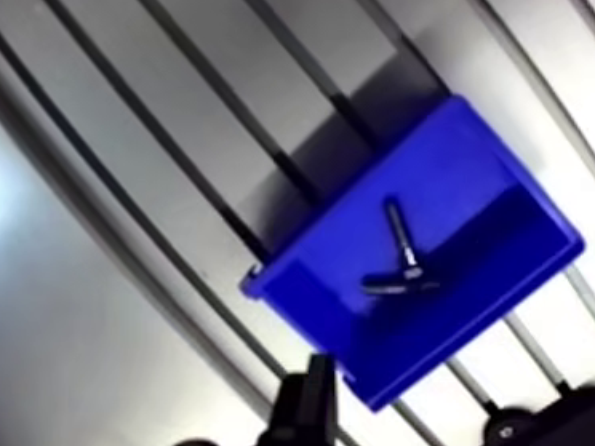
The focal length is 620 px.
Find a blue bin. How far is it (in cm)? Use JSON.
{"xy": [458, 328], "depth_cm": 32.9}
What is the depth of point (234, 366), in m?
0.425
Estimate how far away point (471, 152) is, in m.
0.352
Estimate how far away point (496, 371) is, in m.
0.413
